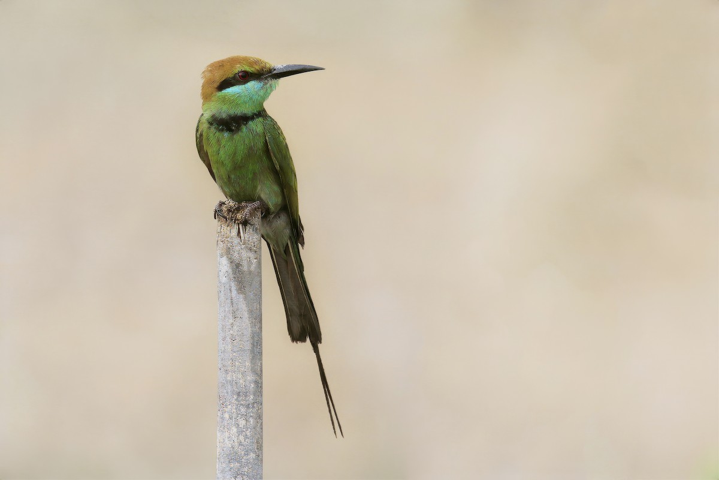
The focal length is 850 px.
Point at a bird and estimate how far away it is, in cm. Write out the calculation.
Pixel: (261, 179)
Endpoints: (226, 58), (335, 435)
Size in pixels = sqrt((335 - 226)^2 + (435 - 58)^2) = 392 px
True size ≈ 18.2 cm
Distance from the camera = focal length * true size / size in pixels = 850 * 18.2 / 392 = 39.5 cm
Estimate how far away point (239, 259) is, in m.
0.333
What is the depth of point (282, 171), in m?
0.396
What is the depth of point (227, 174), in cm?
39.6
